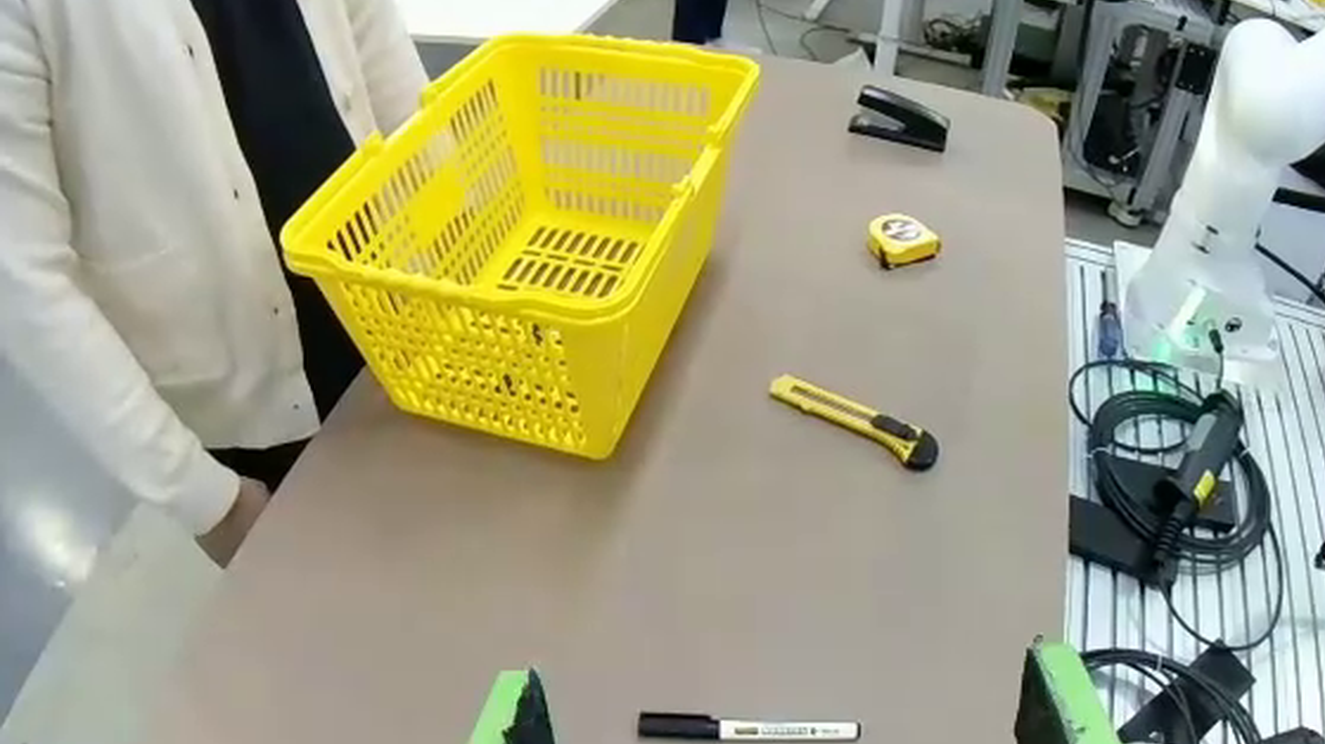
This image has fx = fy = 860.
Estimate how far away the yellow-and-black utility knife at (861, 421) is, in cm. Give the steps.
Real size ~ 14.4 cm
Edge pixels: (776, 379), (935, 458)
Size in the image = sqrt((935 - 776)**2 + (458 - 379)**2) = 178 px
Depth = focal length * real size / size in the image = 860 * 14.4 / 178 = 69.6 cm
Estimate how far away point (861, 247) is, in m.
0.839
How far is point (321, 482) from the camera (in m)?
0.609
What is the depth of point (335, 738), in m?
0.479
